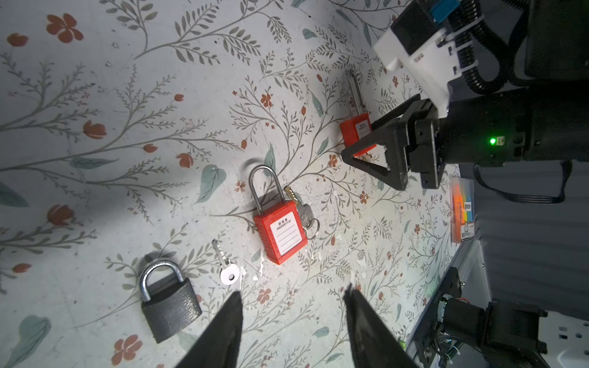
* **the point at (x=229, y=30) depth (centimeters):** 19.2
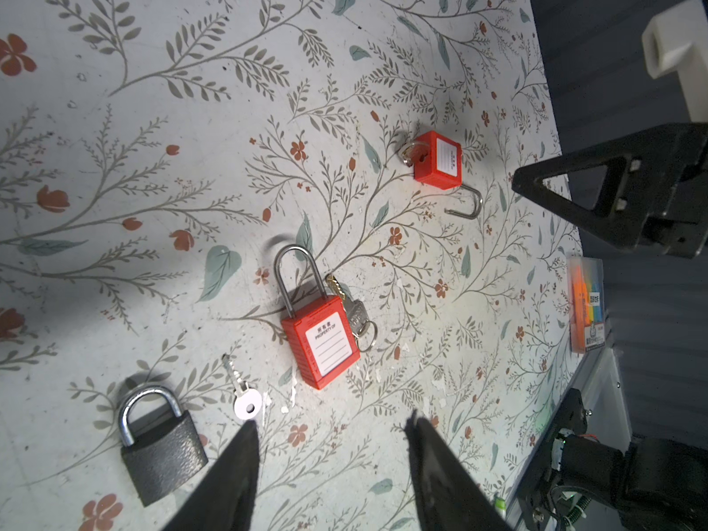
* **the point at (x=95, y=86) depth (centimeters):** 14.0
